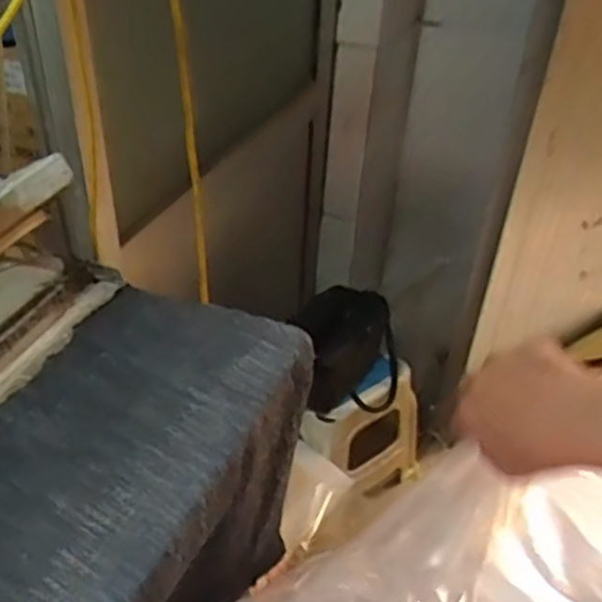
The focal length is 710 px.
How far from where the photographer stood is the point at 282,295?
1603 mm

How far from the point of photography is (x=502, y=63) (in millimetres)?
1138

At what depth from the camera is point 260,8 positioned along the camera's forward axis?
4.411 ft

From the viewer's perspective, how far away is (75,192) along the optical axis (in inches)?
32.83

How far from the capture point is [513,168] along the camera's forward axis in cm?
116.8

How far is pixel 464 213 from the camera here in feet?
4.56

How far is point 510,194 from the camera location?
1.20 m

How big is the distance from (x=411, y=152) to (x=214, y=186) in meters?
0.39

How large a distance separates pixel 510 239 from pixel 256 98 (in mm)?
526

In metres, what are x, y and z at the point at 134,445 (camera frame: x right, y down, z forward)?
(-0.126, 0.109, 0.517)

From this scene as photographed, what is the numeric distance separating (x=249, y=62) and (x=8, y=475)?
41.92 inches

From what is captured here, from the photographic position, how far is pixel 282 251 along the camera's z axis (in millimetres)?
1562

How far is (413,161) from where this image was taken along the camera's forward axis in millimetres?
1555

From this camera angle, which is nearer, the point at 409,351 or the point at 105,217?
the point at 105,217

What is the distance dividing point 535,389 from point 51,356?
37.6 centimetres

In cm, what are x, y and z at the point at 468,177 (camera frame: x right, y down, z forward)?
(27.0, -19.4, 135.1)

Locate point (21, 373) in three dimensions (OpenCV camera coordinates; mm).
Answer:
(-238, 59, 574)

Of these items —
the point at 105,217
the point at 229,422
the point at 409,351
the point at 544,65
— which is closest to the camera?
the point at 229,422

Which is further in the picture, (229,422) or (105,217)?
(105,217)

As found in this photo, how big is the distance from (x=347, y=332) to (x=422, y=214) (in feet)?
1.52

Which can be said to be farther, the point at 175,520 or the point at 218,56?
the point at 218,56

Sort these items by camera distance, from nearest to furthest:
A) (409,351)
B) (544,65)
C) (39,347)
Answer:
(39,347), (544,65), (409,351)

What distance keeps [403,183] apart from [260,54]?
424 millimetres
